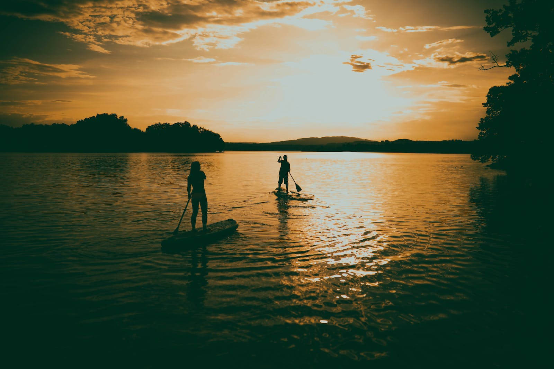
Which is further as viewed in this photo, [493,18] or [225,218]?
[493,18]

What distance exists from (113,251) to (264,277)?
492 cm

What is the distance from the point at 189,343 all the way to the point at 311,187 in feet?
79.4

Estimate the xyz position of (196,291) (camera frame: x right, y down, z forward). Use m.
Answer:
(-1.71, 2.27, 6.70)

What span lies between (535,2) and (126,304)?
105 ft

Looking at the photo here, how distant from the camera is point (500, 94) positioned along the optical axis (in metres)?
30.0

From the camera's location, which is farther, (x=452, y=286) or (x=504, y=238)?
(x=504, y=238)

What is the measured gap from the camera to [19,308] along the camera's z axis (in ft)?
19.5

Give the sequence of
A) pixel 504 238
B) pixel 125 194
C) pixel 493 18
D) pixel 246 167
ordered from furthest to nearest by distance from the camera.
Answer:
pixel 246 167 > pixel 493 18 > pixel 125 194 > pixel 504 238

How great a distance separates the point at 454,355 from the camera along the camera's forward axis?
15.4 feet

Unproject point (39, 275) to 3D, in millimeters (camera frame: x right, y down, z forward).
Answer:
(-5636, 2171, 7484)

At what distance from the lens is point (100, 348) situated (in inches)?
187

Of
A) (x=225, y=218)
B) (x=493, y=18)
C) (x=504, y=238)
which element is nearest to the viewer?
(x=504, y=238)

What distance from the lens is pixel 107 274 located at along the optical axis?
761 centimetres

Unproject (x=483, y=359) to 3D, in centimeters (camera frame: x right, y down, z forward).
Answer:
(302, 255, 460)

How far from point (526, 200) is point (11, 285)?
27.0 metres

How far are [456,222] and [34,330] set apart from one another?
1497cm

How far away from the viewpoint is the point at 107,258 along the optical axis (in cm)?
871

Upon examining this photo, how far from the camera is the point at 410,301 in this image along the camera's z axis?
641 cm

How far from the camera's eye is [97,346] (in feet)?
15.8

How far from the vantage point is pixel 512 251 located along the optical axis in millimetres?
9891

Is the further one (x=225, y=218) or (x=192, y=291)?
(x=225, y=218)

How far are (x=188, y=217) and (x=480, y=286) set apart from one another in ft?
37.8
